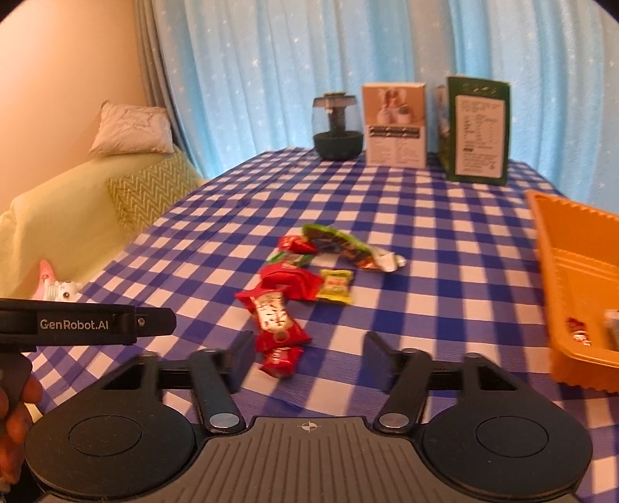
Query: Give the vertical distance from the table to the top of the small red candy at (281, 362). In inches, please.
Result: Its top is 0.7 inches up.
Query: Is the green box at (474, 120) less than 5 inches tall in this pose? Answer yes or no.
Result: No
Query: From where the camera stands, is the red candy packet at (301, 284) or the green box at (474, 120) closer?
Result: The red candy packet is closer to the camera.
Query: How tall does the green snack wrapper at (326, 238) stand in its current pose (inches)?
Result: I'd say 1.4 inches.
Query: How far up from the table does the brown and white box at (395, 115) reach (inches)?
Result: It stands 6.7 inches high.
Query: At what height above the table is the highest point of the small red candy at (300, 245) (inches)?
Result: Its top is 0.7 inches up.
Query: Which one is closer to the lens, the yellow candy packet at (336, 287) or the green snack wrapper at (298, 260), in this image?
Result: The closer one is the yellow candy packet.
